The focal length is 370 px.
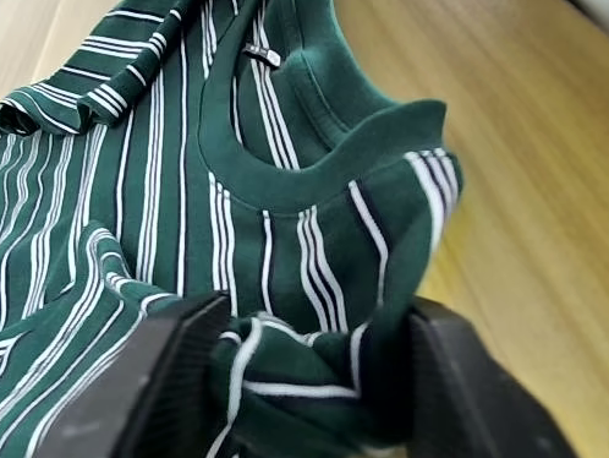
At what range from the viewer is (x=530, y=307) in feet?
0.342

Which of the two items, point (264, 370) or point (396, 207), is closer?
point (264, 370)

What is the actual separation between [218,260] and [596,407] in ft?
0.392

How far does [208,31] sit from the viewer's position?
9.39 inches

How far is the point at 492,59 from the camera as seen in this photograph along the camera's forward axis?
5.92 inches

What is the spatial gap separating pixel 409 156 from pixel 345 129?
4.3cm

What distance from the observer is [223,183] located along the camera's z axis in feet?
0.532

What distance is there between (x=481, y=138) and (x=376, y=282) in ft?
0.240

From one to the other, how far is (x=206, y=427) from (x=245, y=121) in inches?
5.52

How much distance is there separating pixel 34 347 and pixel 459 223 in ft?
0.550

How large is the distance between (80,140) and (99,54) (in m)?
0.059

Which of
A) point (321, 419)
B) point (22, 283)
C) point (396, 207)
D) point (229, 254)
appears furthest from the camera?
point (22, 283)

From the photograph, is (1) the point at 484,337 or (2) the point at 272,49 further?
(2) the point at 272,49

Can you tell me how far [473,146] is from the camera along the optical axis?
135mm

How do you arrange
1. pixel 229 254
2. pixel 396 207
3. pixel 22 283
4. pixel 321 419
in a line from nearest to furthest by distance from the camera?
pixel 321 419 < pixel 396 207 < pixel 229 254 < pixel 22 283

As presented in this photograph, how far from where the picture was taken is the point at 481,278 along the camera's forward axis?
0.113 m

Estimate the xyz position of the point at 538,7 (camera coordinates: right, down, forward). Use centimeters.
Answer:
(9.1, -8.6, 15.2)

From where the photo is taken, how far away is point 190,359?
0.070m

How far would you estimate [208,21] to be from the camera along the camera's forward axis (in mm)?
243

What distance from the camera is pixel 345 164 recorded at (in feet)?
0.407

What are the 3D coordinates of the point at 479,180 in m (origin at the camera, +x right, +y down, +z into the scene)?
(0.059, -0.016, 0.128)

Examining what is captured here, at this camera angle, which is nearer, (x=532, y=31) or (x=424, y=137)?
(x=424, y=137)

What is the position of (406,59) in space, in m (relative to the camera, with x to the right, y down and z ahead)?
(0.044, -0.073, 0.167)
